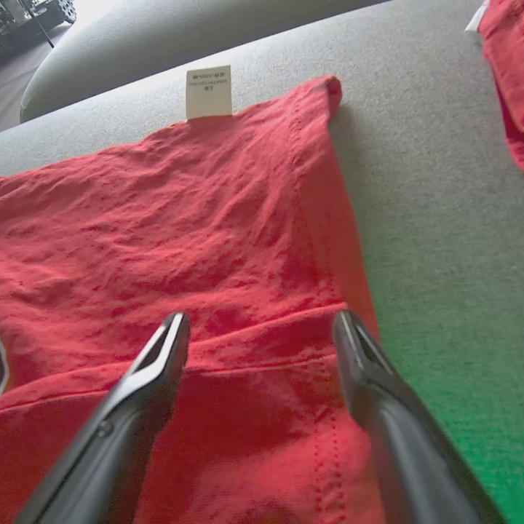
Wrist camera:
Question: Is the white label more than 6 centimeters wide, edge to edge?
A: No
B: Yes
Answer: A

